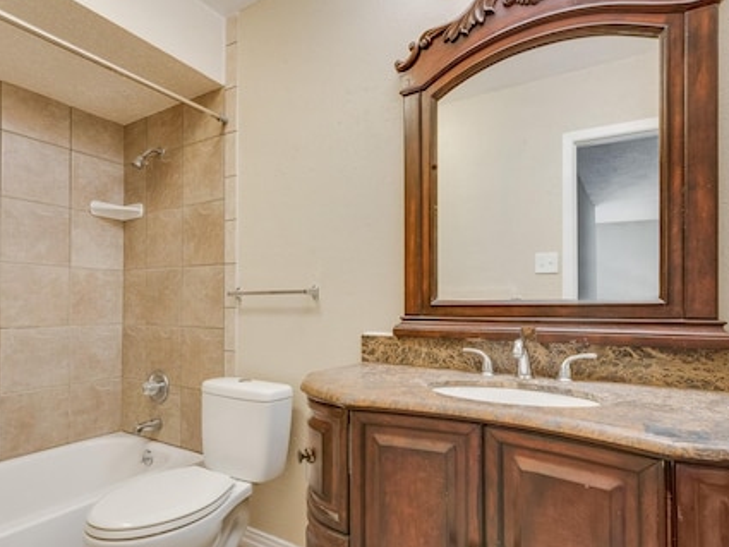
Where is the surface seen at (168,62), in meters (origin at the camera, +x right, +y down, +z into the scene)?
(-0.82, -0.86, 1.79)

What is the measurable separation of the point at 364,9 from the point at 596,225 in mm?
1127

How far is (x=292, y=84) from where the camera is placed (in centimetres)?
181

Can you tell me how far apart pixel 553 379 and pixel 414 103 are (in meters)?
0.98

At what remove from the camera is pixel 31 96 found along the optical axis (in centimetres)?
197

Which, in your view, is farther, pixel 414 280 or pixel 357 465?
pixel 414 280

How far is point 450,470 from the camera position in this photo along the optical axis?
848mm

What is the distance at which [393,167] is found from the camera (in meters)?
1.55

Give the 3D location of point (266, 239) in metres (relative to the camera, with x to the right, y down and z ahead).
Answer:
(-0.43, -0.14, 1.83)

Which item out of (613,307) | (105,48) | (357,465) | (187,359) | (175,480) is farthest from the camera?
(187,359)

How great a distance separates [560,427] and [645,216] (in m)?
0.72

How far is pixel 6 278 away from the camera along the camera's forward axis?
1.82m

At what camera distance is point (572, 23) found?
1301mm

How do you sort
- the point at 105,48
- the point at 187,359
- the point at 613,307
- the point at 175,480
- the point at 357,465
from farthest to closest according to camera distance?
the point at 187,359, the point at 105,48, the point at 175,480, the point at 613,307, the point at 357,465

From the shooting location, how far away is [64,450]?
1900 millimetres

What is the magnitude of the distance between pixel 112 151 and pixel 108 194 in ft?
0.78

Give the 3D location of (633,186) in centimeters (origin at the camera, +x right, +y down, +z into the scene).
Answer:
(70, -22, 122)

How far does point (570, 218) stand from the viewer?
4.25ft

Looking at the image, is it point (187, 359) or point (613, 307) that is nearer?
point (613, 307)

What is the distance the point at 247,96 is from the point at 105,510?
1.68 meters

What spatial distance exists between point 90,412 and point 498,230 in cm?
215

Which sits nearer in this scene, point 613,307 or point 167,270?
point 613,307

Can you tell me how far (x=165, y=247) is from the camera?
2.13 meters
